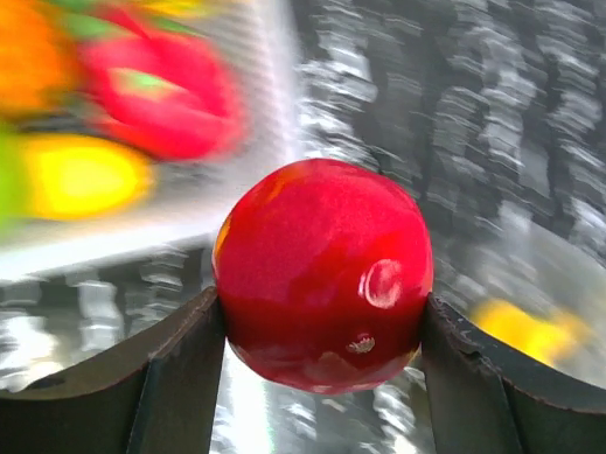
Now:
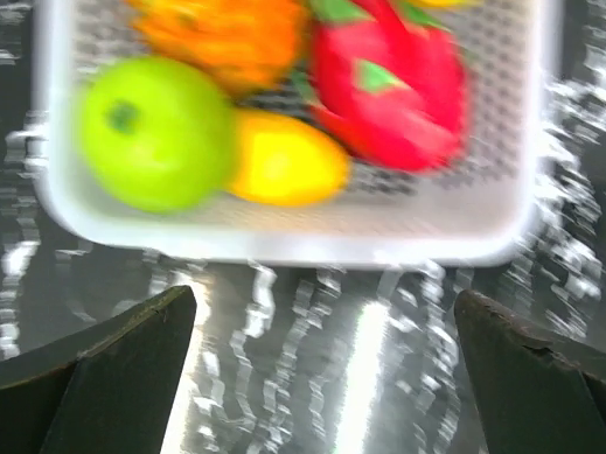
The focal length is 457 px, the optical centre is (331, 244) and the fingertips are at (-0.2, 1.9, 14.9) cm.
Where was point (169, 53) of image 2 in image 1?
out of view
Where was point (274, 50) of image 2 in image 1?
[41, 73]
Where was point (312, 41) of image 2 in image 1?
[79, 60]
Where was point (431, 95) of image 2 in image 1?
[203, 92]
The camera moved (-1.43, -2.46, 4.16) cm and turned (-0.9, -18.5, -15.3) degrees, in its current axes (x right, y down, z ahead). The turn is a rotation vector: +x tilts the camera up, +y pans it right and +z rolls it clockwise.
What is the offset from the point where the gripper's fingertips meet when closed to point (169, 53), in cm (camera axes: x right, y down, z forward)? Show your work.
In image 1: out of view, so can't triangulate
Depth ≈ 24.6 cm
Right of the camera = (x - centre x) · depth / focal length = (169 - 331) · 24.6 / 457 = -8.7 cm
Down from the camera = (y - centre y) · depth / focal length = (53 - 244) · 24.6 / 457 = -10.3 cm
From the fingertips = (right, down, depth) - fingertips = (-8.7, -10.3, 24.6) - (-0.2, 1.9, 14.9) = (-8.5, -12.2, 9.7) cm
Would closing now pinch that exact spot? no
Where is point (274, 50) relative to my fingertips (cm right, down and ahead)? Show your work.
In image 1: (41, 73)
Lens distortion: small, but there's too little parallax to triangulate reliably
Depth ≈ 25.9 cm
Right of the camera = (x - centre x) · depth / focal length = (274 - 331) · 25.9 / 457 = -3.2 cm
Down from the camera = (y - centre y) · depth / focal length = (50 - 244) · 25.9 / 457 = -11.0 cm
From the fingertips = (right, down, depth) - fingertips = (-3.2, -11.0, 25.9) - (-0.2, 1.9, 14.9) = (-3.0, -12.9, 11.0) cm
Would closing now pinch that exact spot? no
